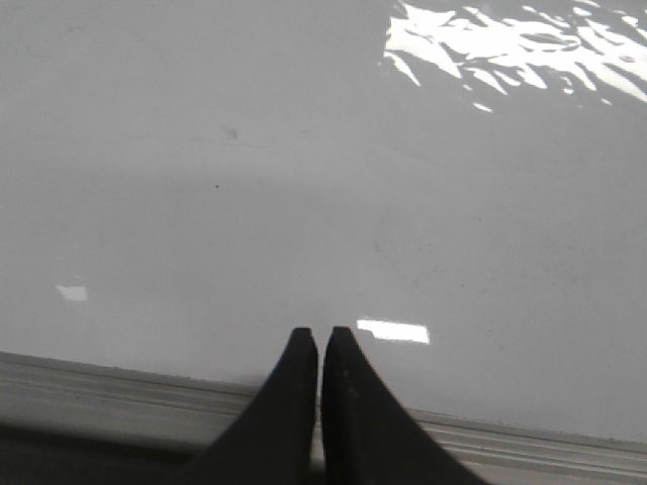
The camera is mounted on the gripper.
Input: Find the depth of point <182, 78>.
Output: Somewhere near 6.6 in.
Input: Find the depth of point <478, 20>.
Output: Somewhere near 6.7 in.
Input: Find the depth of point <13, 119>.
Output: Somewhere near 6.5 in.
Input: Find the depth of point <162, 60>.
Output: Somewhere near 6.7 in.
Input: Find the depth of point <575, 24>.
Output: Somewhere near 6.7 in.
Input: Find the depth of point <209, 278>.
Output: Somewhere near 6.3 in.
